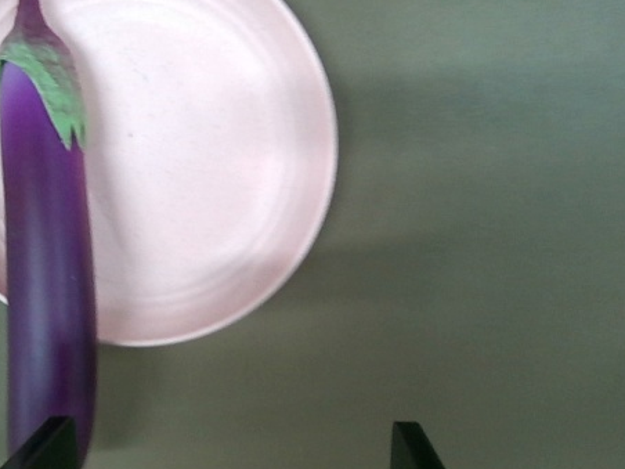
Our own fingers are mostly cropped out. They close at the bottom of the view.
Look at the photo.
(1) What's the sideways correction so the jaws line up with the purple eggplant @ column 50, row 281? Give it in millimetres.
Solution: My estimate is 85 mm to the left.
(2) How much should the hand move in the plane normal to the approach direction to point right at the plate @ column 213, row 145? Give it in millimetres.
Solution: Move 18 mm to the left and 105 mm up.
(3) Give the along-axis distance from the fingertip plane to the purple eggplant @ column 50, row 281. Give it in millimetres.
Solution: Close to 73 mm.
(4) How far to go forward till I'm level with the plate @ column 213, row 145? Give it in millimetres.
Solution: 120 mm or so.
